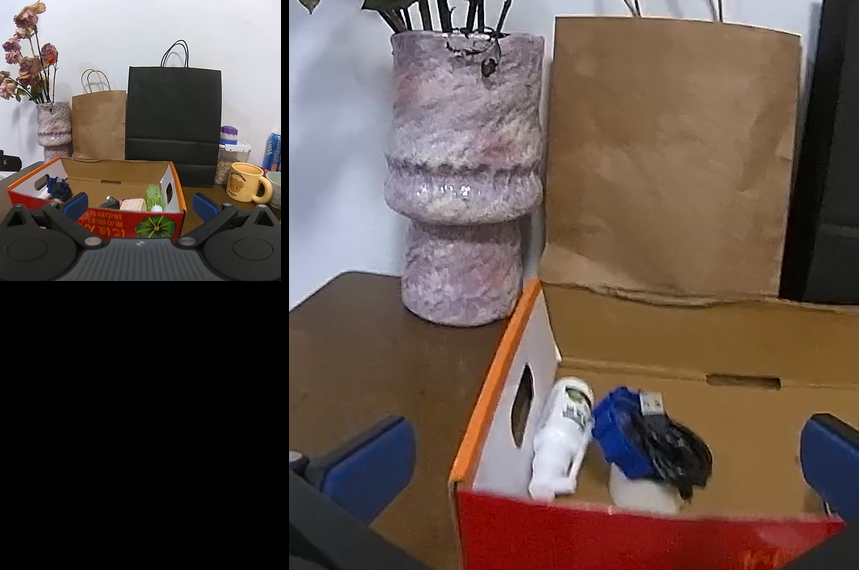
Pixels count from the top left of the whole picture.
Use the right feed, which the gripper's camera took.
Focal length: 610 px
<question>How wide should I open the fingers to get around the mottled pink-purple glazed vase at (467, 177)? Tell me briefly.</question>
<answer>Somewhere near 124 mm.</answer>
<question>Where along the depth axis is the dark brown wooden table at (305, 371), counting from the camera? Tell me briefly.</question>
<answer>Approximately 404 mm.</answer>
